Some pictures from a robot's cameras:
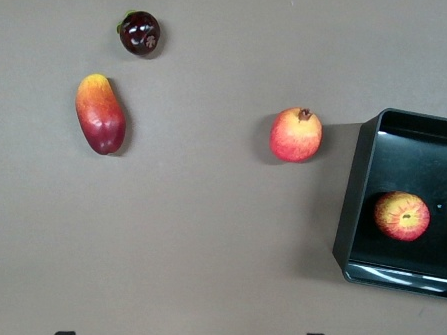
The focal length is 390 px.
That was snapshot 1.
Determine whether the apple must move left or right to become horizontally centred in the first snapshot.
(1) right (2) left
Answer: 2
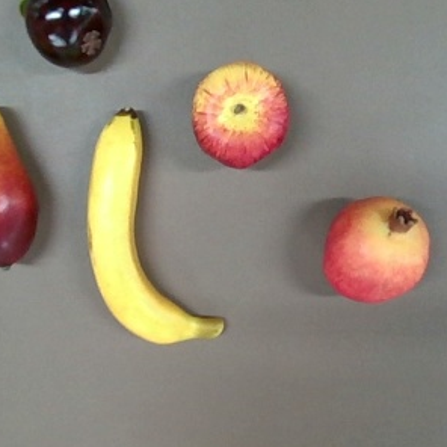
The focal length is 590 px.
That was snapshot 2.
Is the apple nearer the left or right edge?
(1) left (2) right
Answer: 2
